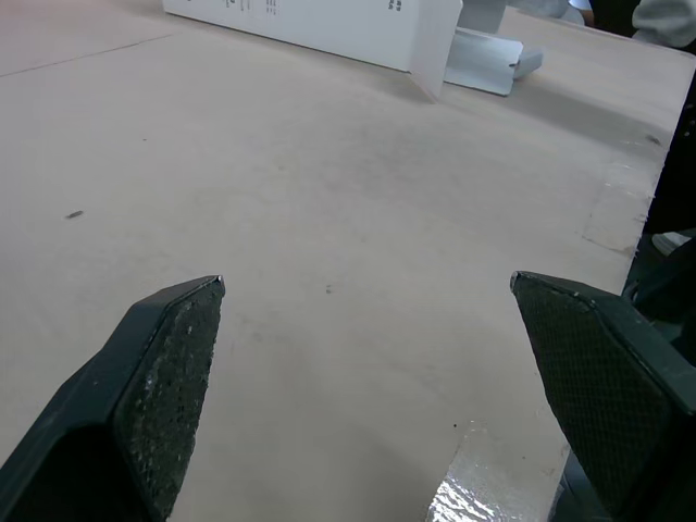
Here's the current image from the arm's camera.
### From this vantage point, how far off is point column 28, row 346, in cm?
The camera is 13.5 centimetres from point column 28, row 346.

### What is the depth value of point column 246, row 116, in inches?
I'd estimate 10.6 inches.

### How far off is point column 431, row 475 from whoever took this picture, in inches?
About 4.7 inches from the camera.

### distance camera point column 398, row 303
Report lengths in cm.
I'd estimate 16.8 centimetres.

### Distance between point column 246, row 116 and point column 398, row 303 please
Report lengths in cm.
That's roughly 17.1 centimetres.

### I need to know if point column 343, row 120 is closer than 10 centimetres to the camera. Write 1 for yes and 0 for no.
0

